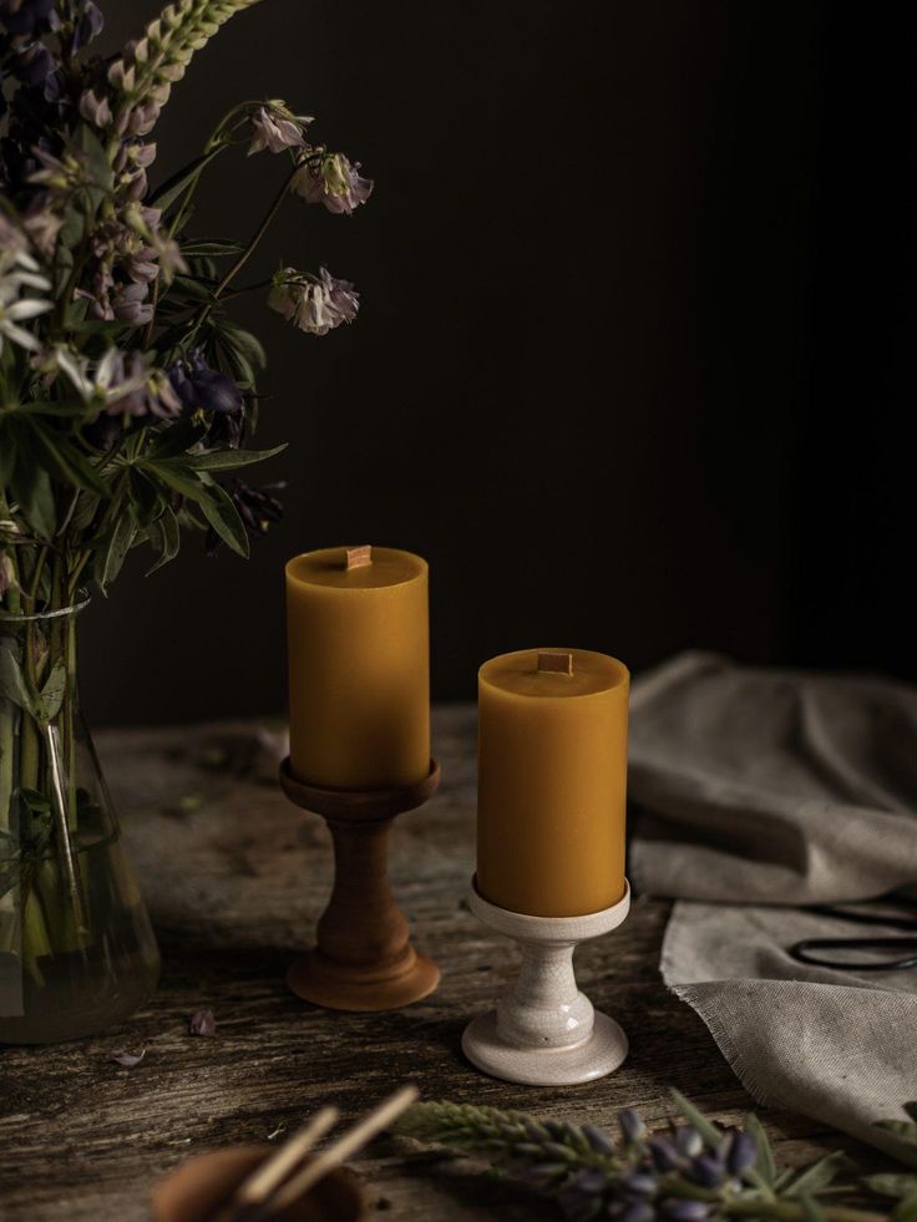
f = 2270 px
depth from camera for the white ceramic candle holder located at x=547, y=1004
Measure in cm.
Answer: 105.5cm.
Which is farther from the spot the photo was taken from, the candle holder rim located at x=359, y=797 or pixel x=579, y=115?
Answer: Pixel x=579, y=115.
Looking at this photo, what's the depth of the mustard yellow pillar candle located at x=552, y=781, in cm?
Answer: 102.0cm.
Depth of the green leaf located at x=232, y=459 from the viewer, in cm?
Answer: 102.1cm.
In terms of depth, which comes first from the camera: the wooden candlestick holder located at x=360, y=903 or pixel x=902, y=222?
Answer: The wooden candlestick holder located at x=360, y=903.
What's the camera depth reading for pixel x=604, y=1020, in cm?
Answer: 108.6cm.
